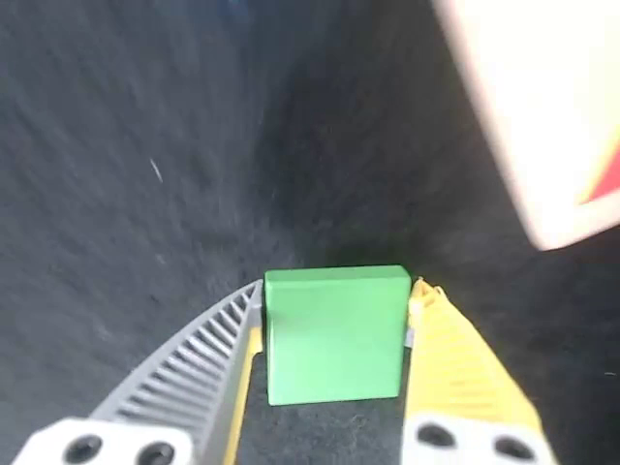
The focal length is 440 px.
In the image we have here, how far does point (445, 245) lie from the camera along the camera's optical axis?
0.13 meters

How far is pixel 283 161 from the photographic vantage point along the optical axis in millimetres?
126

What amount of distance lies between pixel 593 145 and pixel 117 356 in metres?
0.17

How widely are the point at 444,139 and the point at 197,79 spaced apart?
6.9 centimetres

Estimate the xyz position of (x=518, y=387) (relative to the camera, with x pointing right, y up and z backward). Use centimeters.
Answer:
(7.6, -5.6, -15.4)

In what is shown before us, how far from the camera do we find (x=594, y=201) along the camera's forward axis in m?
0.12

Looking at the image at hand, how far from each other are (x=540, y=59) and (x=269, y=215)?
0.269 ft

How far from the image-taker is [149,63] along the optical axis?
117 mm

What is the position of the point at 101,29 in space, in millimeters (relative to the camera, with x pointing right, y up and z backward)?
(-51, 51, -114)

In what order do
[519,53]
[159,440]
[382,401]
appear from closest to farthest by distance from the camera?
[159,440] < [519,53] < [382,401]

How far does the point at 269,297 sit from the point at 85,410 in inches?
4.24

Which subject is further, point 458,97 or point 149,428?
point 458,97

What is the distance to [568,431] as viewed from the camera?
16.1 cm

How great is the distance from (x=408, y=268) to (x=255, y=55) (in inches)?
3.03

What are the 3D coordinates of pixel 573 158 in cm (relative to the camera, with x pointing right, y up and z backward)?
(7.4, 1.9, -12.0)

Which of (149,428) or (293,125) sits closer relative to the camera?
(149,428)

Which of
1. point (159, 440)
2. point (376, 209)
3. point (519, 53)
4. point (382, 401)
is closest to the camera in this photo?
point (159, 440)

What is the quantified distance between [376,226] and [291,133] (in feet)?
0.12

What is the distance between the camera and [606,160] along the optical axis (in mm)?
120

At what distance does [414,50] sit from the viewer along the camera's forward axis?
0.11 meters

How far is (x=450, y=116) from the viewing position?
0.12m

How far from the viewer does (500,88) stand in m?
0.11

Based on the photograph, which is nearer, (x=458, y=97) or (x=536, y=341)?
(x=458, y=97)
